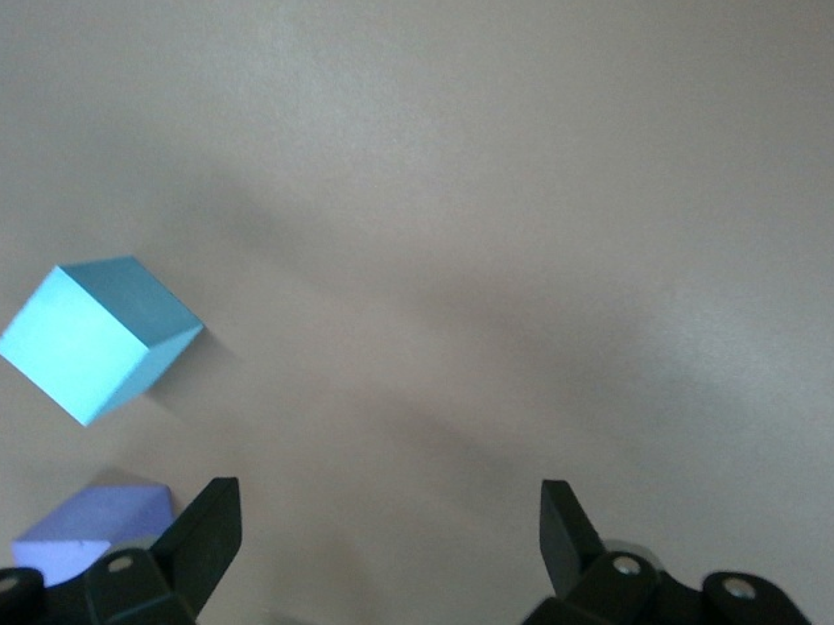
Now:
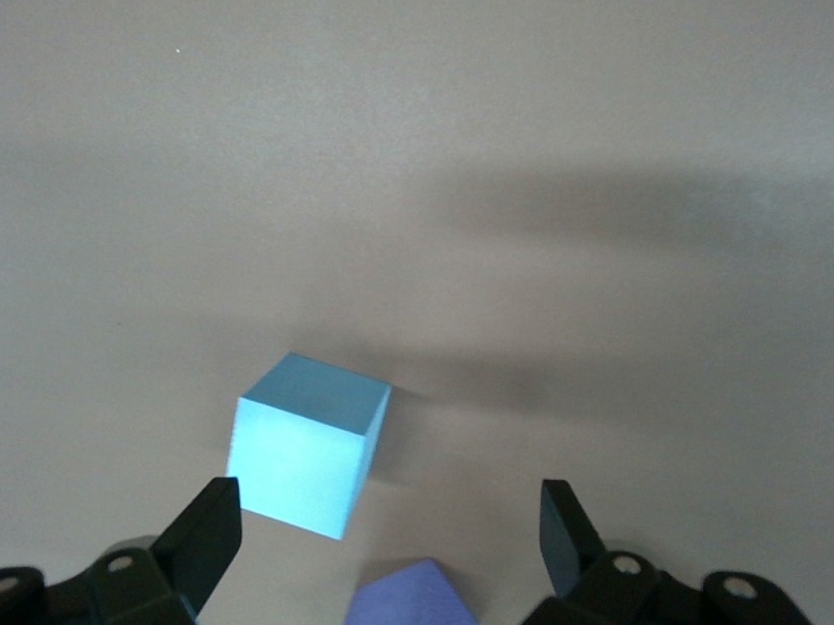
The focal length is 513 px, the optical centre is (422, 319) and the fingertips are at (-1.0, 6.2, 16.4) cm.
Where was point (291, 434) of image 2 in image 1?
[87, 317]
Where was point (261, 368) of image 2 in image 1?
[98, 254]
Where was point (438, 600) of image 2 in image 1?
[151, 522]
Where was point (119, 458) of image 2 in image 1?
out of view
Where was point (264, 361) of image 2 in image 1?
[104, 251]
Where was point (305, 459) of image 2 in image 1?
[88, 344]
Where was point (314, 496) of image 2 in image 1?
[80, 379]
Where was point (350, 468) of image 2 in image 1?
[123, 369]
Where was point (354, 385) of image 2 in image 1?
[169, 307]
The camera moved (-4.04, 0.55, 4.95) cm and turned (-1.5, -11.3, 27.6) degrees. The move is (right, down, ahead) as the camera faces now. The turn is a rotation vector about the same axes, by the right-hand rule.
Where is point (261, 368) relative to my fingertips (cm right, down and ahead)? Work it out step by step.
In image 1: (98, 254)
Lens distortion: small, but there's too little parallax to triangulate reliably
Estimated depth: about 29.1 cm
Right of the camera = (x - centre x) * depth / focal length = (261 - 422) * 29.1 / 513 = -9.1 cm
Down from the camera = (y - centre y) * depth / focal length = (368 - 319) * 29.1 / 513 = 2.8 cm
From the fingertips = (right, down, depth) - fingertips = (-9.1, 2.8, 29.1) - (-1.0, 6.2, 16.4) = (-8.1, -3.4, 12.7) cm
Is that point where the fingertips would close? no
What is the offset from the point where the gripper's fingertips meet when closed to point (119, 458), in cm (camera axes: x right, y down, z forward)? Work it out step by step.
In image 1: out of view, so can't triangulate
Estimated depth: about 32.2 cm
Right of the camera: about -19.2 cm
Down from the camera: about 8.8 cm
From the fingertips = (right, down, depth) - fingertips = (-19.2, 8.8, 32.2) - (-1.0, 6.2, 16.4) = (-18.2, 2.6, 15.8) cm
Is that point where the fingertips would close? no
